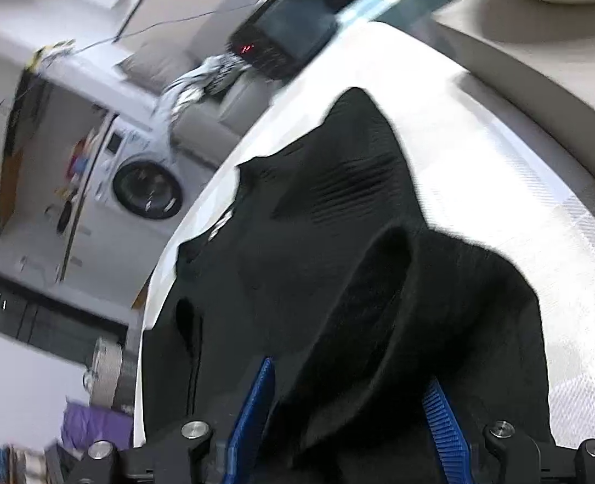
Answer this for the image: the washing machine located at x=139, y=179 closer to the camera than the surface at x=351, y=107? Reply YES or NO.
NO
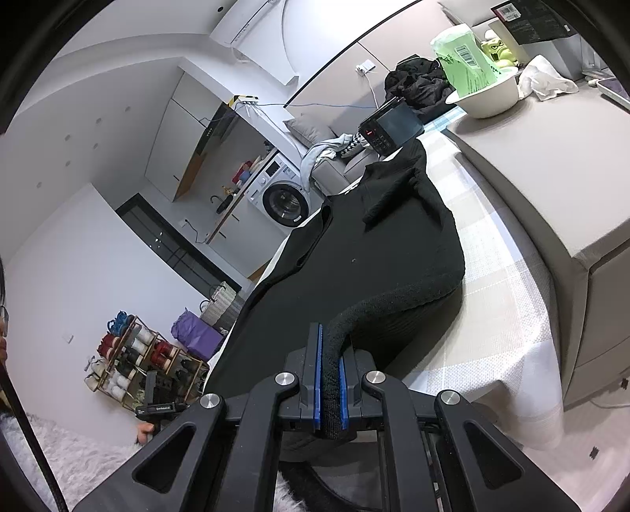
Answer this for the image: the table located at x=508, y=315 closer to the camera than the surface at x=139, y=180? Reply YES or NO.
YES
